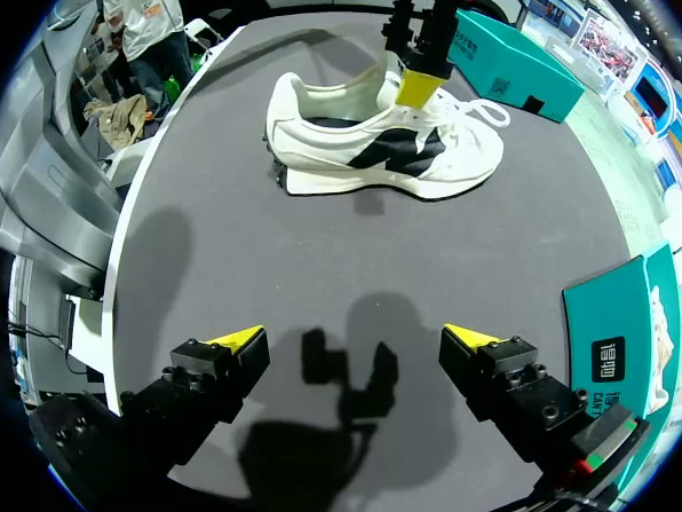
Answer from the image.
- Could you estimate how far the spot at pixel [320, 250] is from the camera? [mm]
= 247
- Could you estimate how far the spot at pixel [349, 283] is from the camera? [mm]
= 235
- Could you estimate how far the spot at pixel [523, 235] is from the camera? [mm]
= 252
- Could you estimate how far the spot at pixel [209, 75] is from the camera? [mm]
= 392
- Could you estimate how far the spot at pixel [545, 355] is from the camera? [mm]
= 198
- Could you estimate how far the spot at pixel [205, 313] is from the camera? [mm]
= 223
